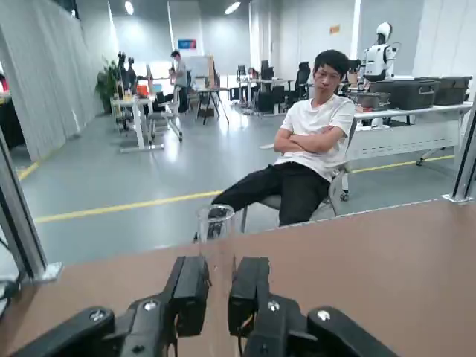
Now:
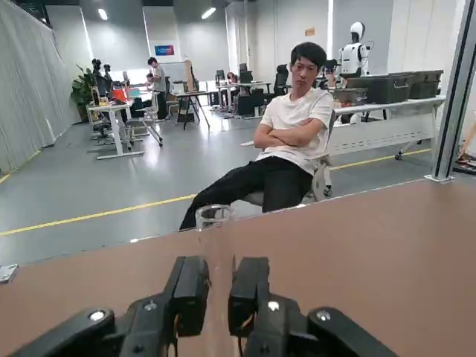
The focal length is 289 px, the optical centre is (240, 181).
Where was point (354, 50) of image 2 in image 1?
[379, 52]
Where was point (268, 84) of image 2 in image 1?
[289, 81]
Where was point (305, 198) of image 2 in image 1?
[322, 203]
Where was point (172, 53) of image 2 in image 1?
[194, 47]
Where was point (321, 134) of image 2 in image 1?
[341, 142]
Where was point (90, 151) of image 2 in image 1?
[113, 143]
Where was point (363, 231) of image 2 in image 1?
[377, 251]
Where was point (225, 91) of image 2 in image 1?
[246, 87]
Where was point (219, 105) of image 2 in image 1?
[238, 101]
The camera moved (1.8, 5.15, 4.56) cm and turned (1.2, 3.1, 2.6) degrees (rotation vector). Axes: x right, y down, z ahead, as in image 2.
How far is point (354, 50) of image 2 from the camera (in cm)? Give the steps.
In image 1: (379, 52)
Lens distortion: small
Without the rotation = (379, 52) rotated by (-1.2, -3.1, -2.6) degrees = (353, 56)
Shift in y = 56 - 50 = 6 px, too small to triangulate
Estimated depth: about 358.5 cm
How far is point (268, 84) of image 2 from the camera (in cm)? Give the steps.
In image 1: (289, 81)
Lens distortion: small
Without the rotation = (289, 81) rotated by (-1.2, -3.1, -2.6) degrees = (268, 87)
Shift in y = 87 - 84 = 3 px, too small to triangulate
Estimated depth: about 670.3 cm
